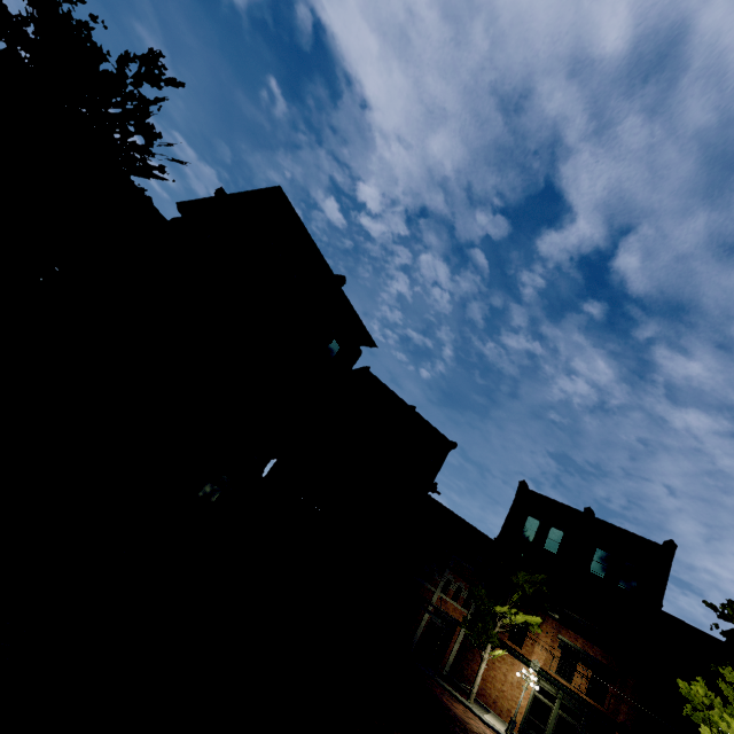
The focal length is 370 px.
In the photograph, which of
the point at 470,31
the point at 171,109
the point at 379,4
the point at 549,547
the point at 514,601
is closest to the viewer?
the point at 514,601

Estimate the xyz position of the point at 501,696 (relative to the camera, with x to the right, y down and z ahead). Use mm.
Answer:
(9036, 22110, 24609)

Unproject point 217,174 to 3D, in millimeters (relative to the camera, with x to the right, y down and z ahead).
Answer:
(-31504, -40436, 77250)

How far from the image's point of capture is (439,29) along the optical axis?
258 feet

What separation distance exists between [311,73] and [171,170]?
3524 cm

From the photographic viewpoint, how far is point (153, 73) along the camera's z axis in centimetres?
687

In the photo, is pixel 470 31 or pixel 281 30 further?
pixel 470 31

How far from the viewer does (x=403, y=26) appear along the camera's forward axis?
7712 cm

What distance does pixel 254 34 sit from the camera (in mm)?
70000

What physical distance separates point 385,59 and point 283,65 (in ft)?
73.3

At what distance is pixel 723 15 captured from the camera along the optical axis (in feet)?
255

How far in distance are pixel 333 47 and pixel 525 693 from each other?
102647 millimetres

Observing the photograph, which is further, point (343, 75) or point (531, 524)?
point (343, 75)

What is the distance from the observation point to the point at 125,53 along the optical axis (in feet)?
22.9

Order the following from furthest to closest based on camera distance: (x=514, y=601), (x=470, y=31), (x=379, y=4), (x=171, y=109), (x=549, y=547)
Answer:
1. (x=470, y=31)
2. (x=379, y=4)
3. (x=171, y=109)
4. (x=549, y=547)
5. (x=514, y=601)

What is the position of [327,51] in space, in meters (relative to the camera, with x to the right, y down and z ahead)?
(-8.14, -65.00, 75.50)

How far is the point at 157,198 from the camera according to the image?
7325cm

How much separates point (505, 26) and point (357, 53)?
33.2 meters

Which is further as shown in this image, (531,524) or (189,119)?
(189,119)

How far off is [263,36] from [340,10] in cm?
1638

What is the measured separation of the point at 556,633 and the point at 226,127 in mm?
93157

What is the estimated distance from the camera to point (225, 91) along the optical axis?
72062 mm

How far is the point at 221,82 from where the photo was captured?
71.2 metres
